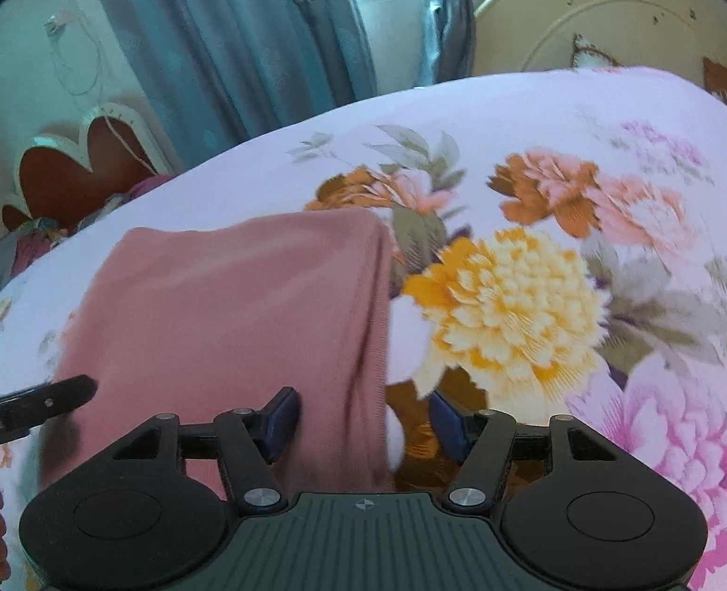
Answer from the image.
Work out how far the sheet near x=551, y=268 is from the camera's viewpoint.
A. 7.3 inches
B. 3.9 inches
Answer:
A.
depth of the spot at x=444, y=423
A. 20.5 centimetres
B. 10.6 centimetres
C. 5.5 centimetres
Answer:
B.
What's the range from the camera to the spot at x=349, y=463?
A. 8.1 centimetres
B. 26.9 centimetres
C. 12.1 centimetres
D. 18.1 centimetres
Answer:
C.
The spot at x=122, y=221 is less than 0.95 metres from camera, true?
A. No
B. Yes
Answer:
B.
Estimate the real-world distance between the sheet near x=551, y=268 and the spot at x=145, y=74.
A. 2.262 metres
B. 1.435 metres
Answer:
B.
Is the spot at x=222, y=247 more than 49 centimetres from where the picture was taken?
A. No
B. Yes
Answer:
A.
